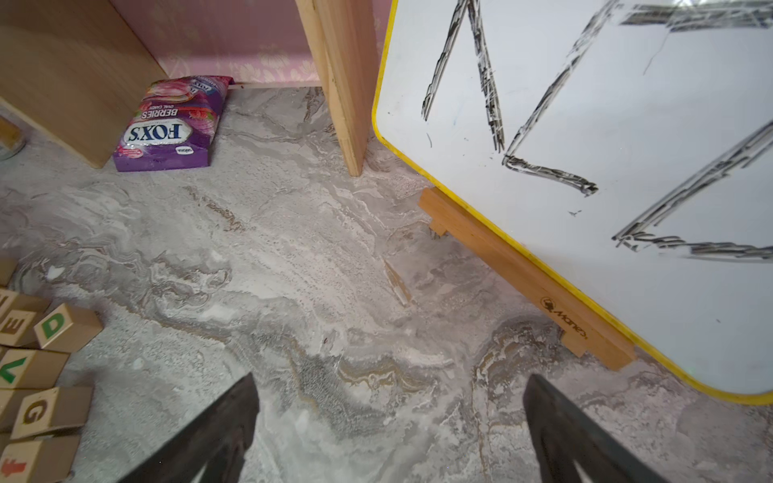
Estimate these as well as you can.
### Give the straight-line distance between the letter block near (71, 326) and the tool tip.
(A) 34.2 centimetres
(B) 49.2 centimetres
A

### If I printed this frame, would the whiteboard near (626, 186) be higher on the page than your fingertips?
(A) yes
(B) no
A

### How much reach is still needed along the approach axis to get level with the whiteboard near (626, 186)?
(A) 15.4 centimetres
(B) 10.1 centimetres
B

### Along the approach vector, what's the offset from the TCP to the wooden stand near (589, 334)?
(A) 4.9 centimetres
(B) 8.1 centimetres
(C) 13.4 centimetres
B

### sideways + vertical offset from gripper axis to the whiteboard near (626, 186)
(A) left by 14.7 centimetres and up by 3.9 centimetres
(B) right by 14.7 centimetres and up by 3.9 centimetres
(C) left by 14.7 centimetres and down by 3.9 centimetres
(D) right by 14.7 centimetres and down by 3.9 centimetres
B

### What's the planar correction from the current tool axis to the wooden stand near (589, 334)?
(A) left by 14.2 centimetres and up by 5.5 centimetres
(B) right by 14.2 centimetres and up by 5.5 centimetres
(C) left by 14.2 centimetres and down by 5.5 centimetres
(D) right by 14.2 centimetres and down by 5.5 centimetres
D

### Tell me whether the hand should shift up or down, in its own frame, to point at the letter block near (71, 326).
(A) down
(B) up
A

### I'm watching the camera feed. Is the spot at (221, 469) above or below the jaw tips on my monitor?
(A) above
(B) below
B

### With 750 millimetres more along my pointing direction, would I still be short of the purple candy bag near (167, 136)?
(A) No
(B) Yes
A

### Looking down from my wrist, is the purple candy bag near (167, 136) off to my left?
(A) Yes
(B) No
A

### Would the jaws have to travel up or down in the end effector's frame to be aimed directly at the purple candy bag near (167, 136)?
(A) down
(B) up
B

